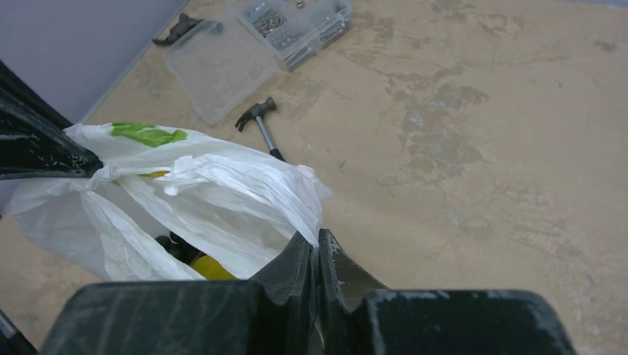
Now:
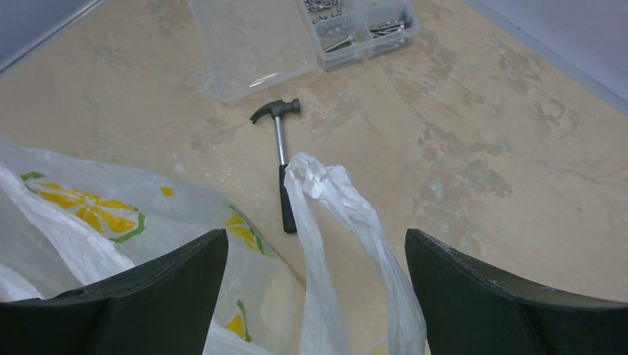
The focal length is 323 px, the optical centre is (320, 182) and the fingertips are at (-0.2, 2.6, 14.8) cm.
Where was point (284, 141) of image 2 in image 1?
[270, 134]
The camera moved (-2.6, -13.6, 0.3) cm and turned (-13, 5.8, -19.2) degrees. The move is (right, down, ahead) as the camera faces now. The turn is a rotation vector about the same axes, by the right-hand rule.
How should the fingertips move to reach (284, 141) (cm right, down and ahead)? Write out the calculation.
Match in image 1: (270, 134)
Lens distortion: small
Without the rotation = (270, 134) rotated by (13, -5.8, 19.2) degrees = (265, 33)
Disparity in y = 33 - 141 = -108 px
Pixels from centre = 33 - 182 = -149 px
Depth = (focal length * move down - pixels from centre * move ahead) / disparity = (323 * (-13.6) - (-149) * 0.3) / (-108) = (-4392.8 - (-44.7)) / (-108) = -4348.1 / (-108) = 40.3 cm
Right of the camera = (x - centre x) * depth / focal length = (284 - 320) * 40.3 / 323 = -4.5 cm
Down from the camera = (y - centre y) * depth / focal length = (141 - 182) * 40.3 / 323 = -5.1 cm
Offset = (right, down, depth) - fingertips = (-4.5, -5.1, 40.3) - (-0.2, 2.6, 14.8) = (-4.3, -7.7, 25.5) cm
Between the fingers? no
